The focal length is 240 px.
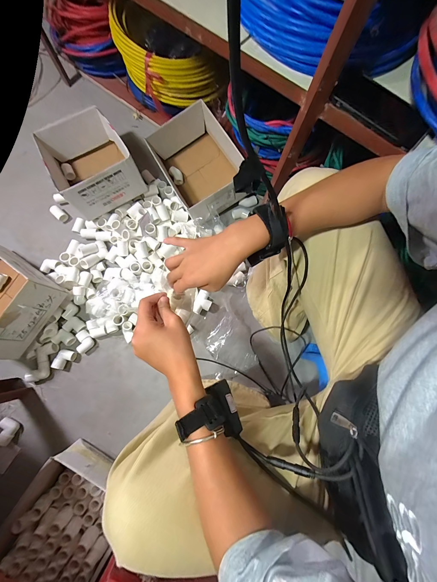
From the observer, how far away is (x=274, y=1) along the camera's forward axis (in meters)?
0.399

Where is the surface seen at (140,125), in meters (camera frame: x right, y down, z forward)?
(-0.296, -0.625, 0.907)

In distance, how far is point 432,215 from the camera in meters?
0.246

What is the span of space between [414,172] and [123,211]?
2.406 ft

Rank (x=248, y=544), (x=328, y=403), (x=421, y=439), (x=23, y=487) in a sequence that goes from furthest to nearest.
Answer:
1. (x=23, y=487)
2. (x=328, y=403)
3. (x=248, y=544)
4. (x=421, y=439)

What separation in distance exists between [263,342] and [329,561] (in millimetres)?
528

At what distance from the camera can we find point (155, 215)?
76.7cm

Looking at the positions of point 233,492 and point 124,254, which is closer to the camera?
point 233,492

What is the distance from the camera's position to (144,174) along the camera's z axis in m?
0.825

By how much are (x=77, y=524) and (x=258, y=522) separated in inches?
22.38

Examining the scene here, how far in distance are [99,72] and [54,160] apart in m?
0.422

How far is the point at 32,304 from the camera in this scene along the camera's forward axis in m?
0.596

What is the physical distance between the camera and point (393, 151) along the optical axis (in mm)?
413

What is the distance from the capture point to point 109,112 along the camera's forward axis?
2.807 feet

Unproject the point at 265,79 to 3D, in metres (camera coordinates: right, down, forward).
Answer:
(0.088, -0.393, 0.446)

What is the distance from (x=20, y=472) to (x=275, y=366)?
0.766 meters

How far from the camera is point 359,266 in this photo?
0.367 m

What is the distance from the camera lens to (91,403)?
0.679 meters

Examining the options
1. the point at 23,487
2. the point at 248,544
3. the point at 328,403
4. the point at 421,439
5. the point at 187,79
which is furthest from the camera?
the point at 187,79

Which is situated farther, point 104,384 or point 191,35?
point 104,384

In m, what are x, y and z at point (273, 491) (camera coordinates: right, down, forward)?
(0.070, 0.254, 0.304)

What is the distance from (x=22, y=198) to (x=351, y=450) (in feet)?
3.557

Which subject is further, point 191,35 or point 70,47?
point 70,47
